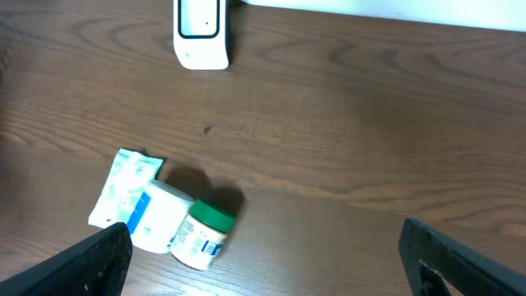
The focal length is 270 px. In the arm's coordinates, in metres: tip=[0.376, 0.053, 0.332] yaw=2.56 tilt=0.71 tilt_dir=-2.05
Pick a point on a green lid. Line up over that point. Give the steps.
Green lid: at (212, 216)
Spot straight below the gripper: (280, 228)
Offset right in the picture ≈ -0.093 m
Offset up in the picture ≈ 0.016 m
Picture right, in the arm's axes = (cos(yaw), sin(yaw)) = (cos(2.56), sin(2.56)) = (-0.836, 0.549)
Picture up, in the arm's axes = (-sin(yaw), cos(yaw)) = (-0.549, -0.836)
Move = offset right × picture right + offset up × picture up = -0.093 × (-0.836, 0.549) + 0.016 × (-0.549, -0.836) = (0.069, -0.064) m
Target = tip + move = (0.376, 0.053) + (0.069, -0.064) = (0.445, -0.011) m
Distance to move = √(0.069² + (-0.064)²) = 0.094 m
Lined up to begin with (within 0.02 m)? 0.094 ≥ 0.02, so no
